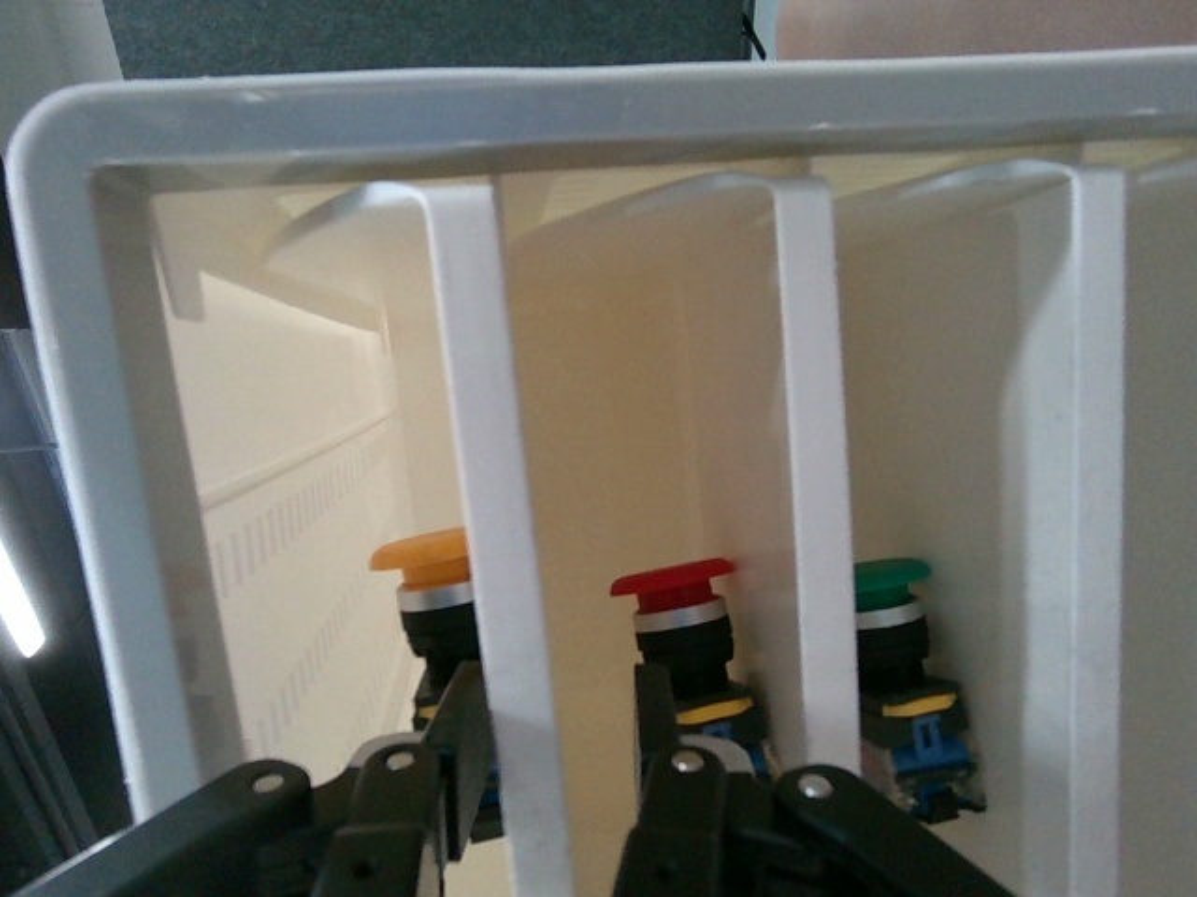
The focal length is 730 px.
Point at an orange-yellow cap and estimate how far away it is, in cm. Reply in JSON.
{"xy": [425, 557], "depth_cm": 19.0}
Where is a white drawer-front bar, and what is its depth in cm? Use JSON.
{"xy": [490, 468], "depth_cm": 12.9}
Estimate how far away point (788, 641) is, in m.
0.170
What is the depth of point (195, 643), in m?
0.135
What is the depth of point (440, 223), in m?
0.125
